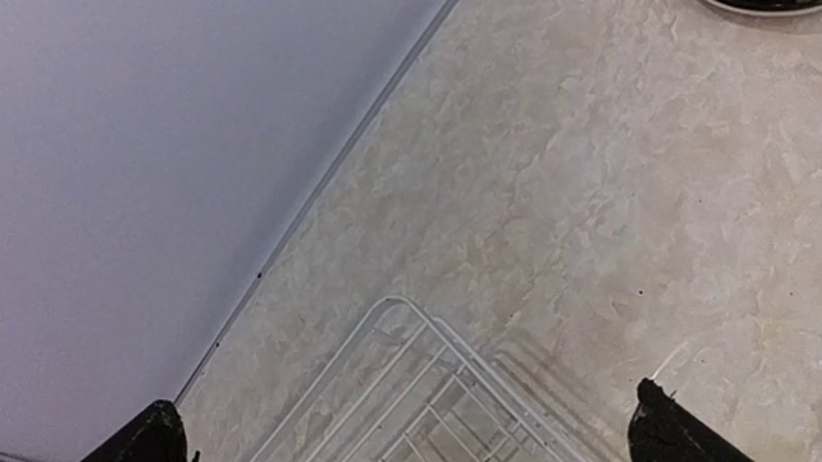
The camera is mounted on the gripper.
<question>Against the black plate @ column 744, row 2, is the dish rack @ column 409, row 433 positioned right or left in this shot?</question>
<answer>Left.</answer>
<question>Would a 10 cm advance of the gripper push its fingertips past the spot where they're even with the dish rack @ column 409, row 433? Write 1 for yes and 0 for no.</question>
<answer>0</answer>
<question>Which way, up or down in the image, would the black plate @ column 744, row 2 have to slide to end up at the dish rack @ column 409, row 433?</question>
<answer>Down.</answer>
